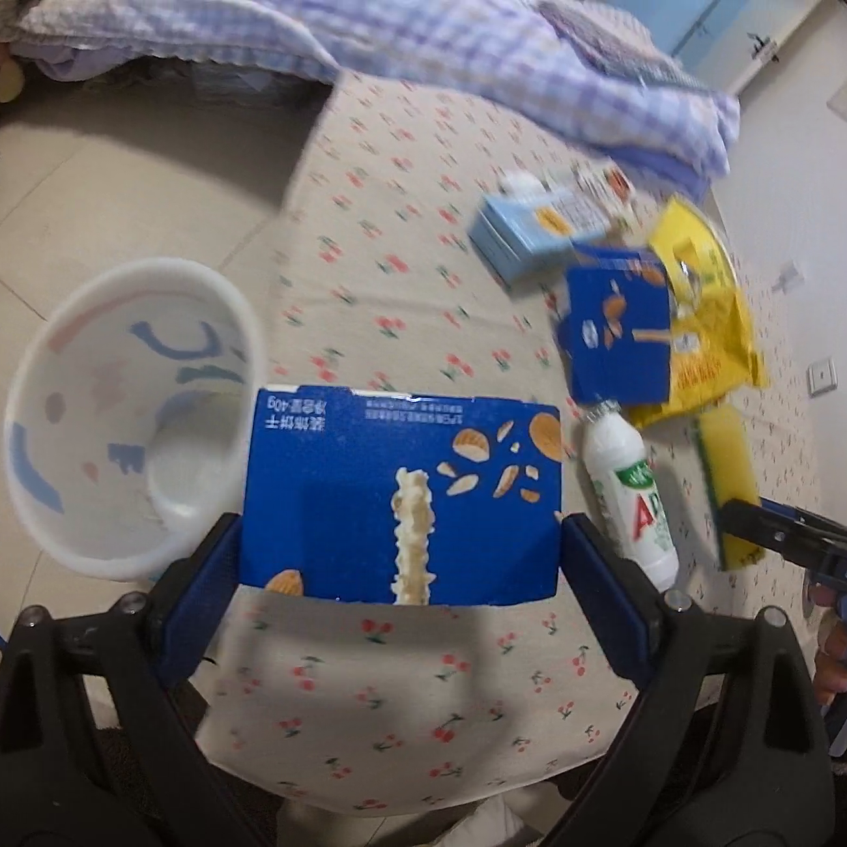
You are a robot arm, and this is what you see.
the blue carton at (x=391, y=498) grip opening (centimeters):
6
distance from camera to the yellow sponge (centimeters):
16
